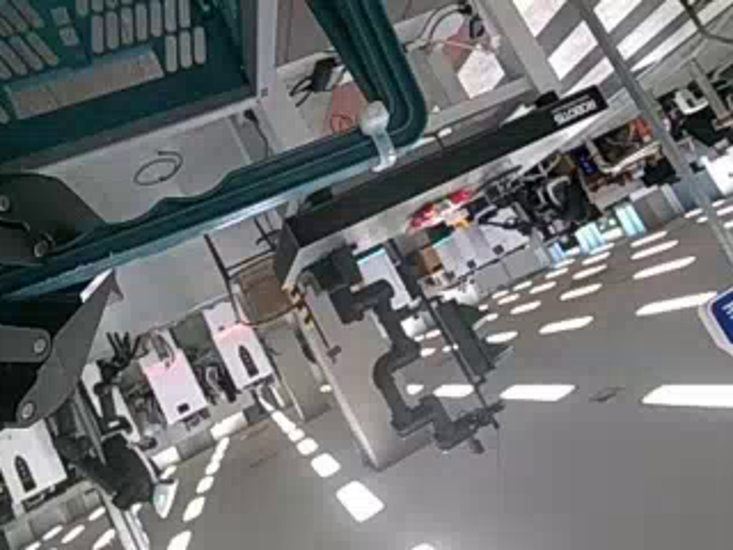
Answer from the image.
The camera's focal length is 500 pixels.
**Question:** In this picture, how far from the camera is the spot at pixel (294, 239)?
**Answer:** 1.42 meters

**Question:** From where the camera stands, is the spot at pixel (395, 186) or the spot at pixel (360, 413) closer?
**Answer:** The spot at pixel (395, 186)

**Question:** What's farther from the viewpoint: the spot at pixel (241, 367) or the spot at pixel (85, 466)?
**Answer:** The spot at pixel (241, 367)

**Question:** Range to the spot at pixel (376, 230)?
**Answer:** 1.73 meters

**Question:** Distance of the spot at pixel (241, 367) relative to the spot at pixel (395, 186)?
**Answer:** 4.97 meters

